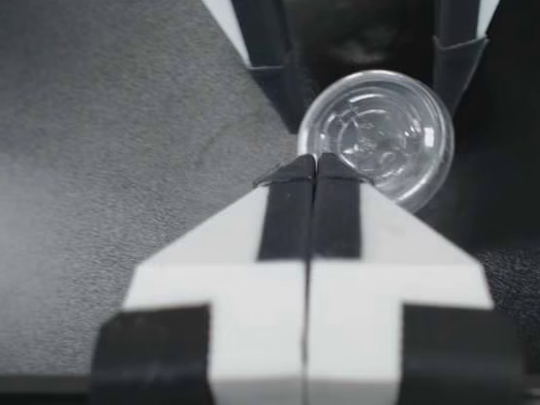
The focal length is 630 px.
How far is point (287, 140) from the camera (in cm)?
22.8
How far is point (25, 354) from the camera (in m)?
0.237
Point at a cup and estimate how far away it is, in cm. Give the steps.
Pixel: (376, 134)
Edge pixels: (319, 96), (450, 165)
Size in pixels = √((450 − 319)² + (165 − 96)²) = 148 px
Physical size ≈ 4.4 cm
Depth = focal length × physical size / size in pixels = 630 × 4.4 / 148 = 18.7 cm
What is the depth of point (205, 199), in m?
0.232
